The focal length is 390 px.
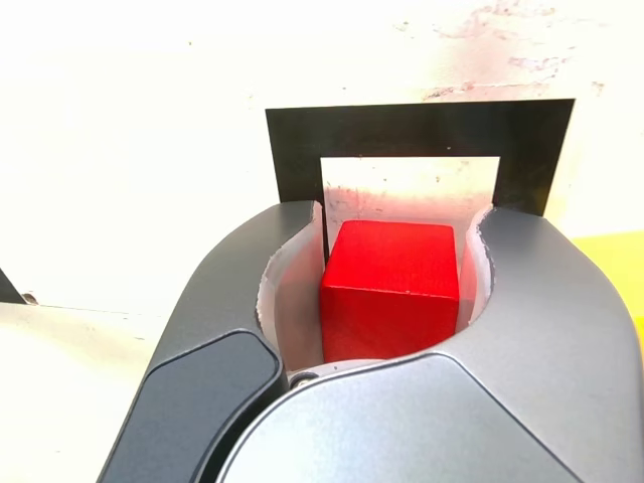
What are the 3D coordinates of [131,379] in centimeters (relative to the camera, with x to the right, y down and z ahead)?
(-12.6, 9.3, 26.2)

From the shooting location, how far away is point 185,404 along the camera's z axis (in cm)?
6.3

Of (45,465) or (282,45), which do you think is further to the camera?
(45,465)

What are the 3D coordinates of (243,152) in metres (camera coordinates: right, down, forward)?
(-0.029, -0.034, 0.148)

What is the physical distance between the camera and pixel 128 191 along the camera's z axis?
169mm

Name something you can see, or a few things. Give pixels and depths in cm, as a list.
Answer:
- red cube [392, 287]: 11.1 cm

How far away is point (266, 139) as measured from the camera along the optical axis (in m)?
0.143

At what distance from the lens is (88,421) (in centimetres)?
31.3

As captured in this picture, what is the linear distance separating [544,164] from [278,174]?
0.305 feet

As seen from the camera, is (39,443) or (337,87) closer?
(337,87)

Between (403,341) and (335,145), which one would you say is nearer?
(403,341)

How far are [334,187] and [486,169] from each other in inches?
2.12

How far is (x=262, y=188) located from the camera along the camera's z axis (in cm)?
15.5

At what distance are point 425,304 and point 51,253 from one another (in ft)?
0.631

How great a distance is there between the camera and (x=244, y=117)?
140mm

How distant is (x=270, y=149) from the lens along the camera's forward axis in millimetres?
145

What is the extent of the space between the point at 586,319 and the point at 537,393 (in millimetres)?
20

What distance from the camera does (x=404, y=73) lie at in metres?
0.122
